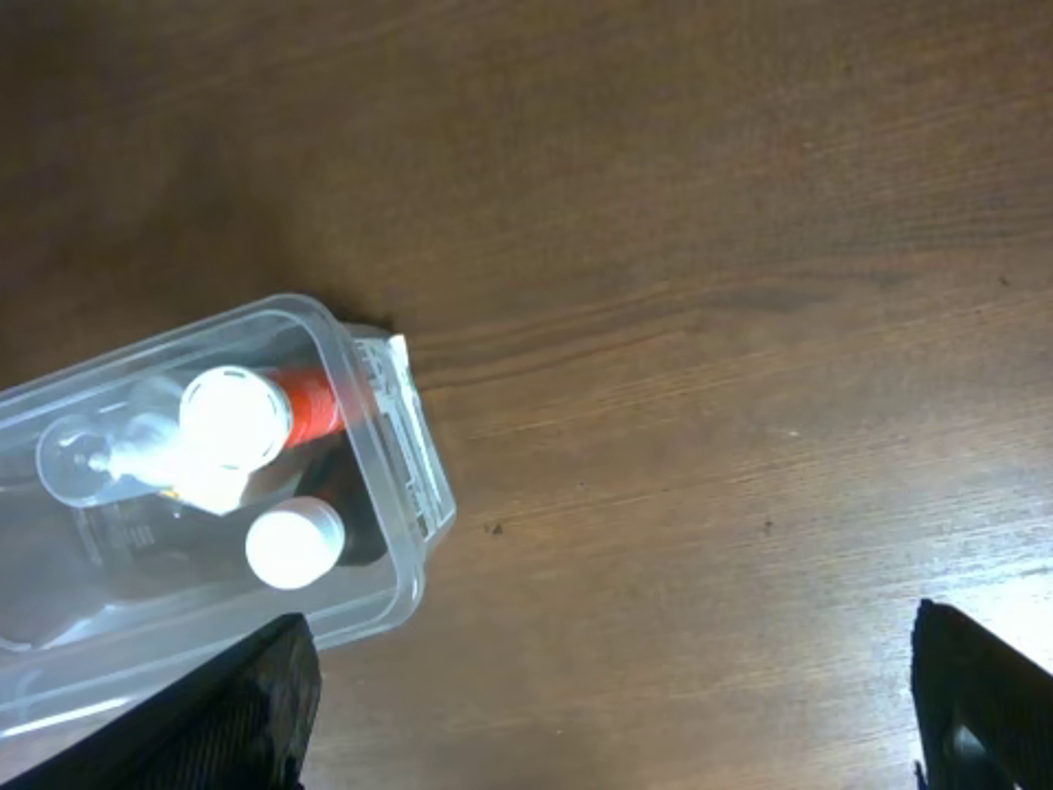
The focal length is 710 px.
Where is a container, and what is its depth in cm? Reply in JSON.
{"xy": [62, 602], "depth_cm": 39.3}
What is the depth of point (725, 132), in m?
0.335
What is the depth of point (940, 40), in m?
0.322
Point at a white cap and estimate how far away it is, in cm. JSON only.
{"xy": [297, 529], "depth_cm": 25.3}
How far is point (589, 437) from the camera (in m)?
0.355
